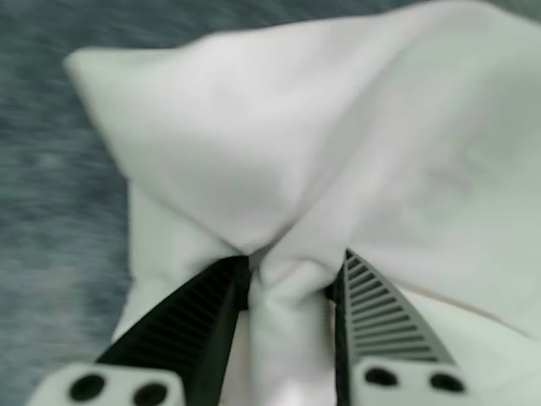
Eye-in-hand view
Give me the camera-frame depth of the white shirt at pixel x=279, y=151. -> 12.1 centimetres.
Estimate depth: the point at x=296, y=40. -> 11.7 centimetres.
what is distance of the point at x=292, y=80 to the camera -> 11.9 centimetres.
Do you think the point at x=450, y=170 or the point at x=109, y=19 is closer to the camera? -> The point at x=109, y=19.
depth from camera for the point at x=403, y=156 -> 12.5 centimetres.
